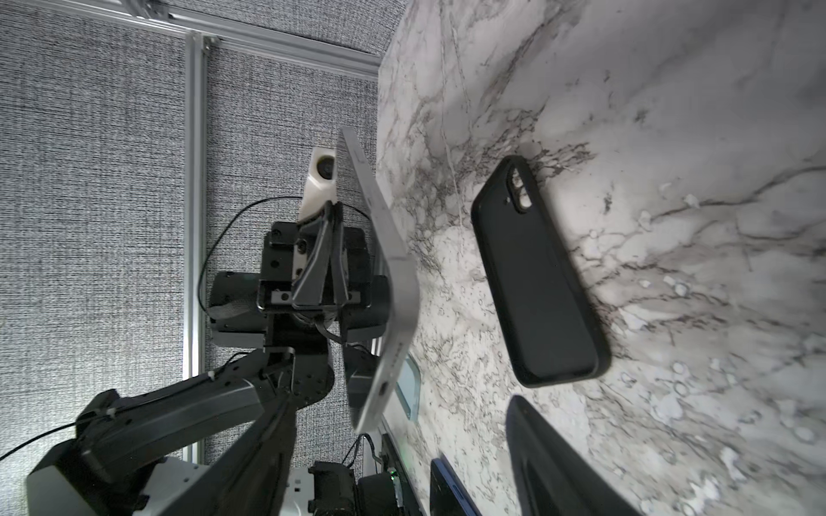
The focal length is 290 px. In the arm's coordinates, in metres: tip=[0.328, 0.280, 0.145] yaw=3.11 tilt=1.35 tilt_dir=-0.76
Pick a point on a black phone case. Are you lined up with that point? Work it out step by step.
Black phone case: pixel (555, 339)
Spot straight below the gripper: (665, 386)
Error right in the image ≈ -0.059 m
Error up in the image ≈ 0.016 m
Image right, in the arm's axes = (cos(yaw), sin(yaw)) = (cos(3.11), sin(3.11)) = (-1.000, 0.032)
Image up, in the arm's axes = (-sin(yaw), cos(yaw)) = (-0.032, -1.000)
Move = error right · image right + error up · image up = -0.059 · (-1.000, 0.032) + 0.016 · (-0.032, -1.000) = (0.058, -0.018) m
Target = tip + move = (0.328, 0.280) + (0.058, -0.018) = (0.386, 0.262) m
Distance to move = √(0.058² + (-0.018)²) = 0.061 m
Lined up (within 0.02 m)? 0.061 ≥ 0.02, so no
